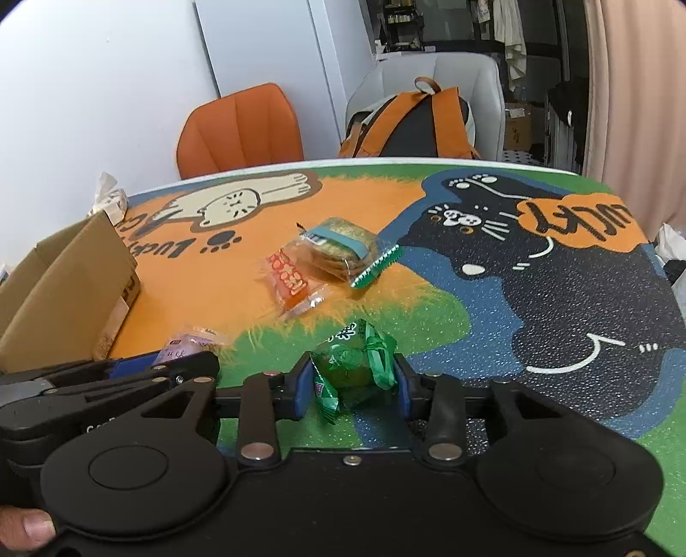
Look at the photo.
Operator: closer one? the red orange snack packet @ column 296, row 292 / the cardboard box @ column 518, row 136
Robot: red orange snack packet
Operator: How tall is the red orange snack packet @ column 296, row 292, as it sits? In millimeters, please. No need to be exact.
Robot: 25
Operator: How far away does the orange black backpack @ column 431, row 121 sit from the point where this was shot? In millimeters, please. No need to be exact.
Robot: 641
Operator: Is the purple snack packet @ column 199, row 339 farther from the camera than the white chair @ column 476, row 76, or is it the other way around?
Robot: white chair
